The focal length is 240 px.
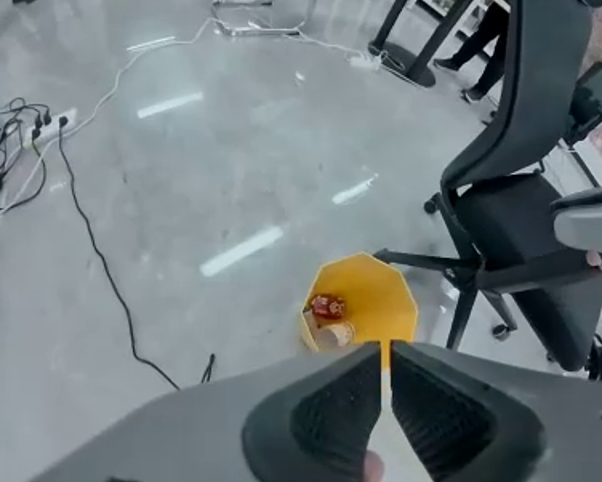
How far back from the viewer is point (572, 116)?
0.97m

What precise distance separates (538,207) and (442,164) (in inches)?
28.11

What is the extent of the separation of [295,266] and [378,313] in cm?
28.3

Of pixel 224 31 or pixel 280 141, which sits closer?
pixel 280 141

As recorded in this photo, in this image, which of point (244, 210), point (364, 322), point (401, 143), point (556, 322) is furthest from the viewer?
point (401, 143)

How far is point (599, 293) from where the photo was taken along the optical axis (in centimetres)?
30.8

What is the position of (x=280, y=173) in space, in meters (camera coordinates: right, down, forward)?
(-0.075, -0.231, 0.845)

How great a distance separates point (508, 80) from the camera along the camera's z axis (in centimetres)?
26.9

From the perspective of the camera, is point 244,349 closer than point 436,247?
Yes

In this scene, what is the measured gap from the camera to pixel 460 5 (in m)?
0.80

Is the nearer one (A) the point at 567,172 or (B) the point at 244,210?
(B) the point at 244,210

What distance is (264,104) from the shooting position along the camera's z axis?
955mm

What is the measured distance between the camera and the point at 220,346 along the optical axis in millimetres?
633

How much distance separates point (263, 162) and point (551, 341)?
3.125 ft

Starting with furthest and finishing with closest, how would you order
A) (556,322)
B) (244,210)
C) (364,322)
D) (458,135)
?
(458,135) → (244,210) → (364,322) → (556,322)

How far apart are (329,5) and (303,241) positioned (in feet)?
6.87

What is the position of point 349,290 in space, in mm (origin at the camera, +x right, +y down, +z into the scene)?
(133, 143, 675)

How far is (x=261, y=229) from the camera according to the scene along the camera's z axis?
764mm

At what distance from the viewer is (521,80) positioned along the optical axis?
25.1 centimetres

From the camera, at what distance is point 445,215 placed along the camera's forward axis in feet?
2.56

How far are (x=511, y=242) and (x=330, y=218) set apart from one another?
0.56 m

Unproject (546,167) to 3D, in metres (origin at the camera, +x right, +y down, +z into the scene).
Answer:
(2.267, -0.704, 1.443)

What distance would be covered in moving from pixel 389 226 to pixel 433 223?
0.22 metres
